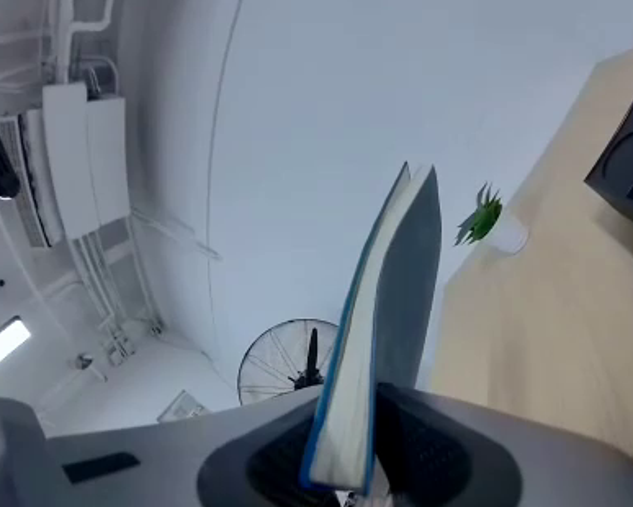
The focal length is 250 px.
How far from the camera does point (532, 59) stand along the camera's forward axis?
46.0cm

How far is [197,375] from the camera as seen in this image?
2633mm

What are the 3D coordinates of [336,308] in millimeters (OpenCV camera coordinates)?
(104, 303, 1343)

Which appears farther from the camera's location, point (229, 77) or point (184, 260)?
point (184, 260)

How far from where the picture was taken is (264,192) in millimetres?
1231

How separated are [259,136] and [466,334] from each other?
3.756 feet

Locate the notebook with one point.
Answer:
(386, 298)

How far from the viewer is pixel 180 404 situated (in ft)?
7.700

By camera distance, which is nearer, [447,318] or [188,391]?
[447,318]

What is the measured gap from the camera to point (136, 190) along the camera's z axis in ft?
6.489

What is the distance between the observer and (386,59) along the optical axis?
0.698m

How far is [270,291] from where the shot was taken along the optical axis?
1.568 metres

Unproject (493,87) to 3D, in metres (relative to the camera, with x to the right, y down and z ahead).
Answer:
(0.527, -0.535, 0.566)

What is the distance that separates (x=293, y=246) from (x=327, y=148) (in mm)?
533

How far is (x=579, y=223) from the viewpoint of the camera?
0.282 metres

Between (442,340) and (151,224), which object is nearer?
(442,340)

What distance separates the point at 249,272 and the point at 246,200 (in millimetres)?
483

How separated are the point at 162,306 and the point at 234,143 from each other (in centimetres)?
238.2
